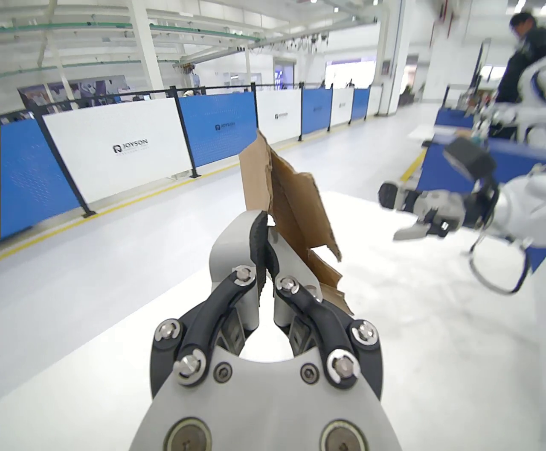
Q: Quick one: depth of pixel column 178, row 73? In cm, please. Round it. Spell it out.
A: four hundred sixty-six centimetres
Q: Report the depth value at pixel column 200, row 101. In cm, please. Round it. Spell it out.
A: two hundred fifty-eight centimetres
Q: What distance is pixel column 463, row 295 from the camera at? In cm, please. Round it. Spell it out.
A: thirty-seven centimetres
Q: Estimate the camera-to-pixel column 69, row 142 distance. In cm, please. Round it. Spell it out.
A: one hundred seventy-eight centimetres
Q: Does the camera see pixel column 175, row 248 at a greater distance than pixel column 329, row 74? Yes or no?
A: no
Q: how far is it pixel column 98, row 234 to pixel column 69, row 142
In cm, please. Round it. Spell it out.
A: ninety-three centimetres
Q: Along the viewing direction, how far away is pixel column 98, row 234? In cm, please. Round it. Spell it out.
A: one hundred seventy-five centimetres
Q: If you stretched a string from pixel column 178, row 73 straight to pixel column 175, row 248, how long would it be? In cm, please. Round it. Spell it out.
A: five hundred fourteen centimetres
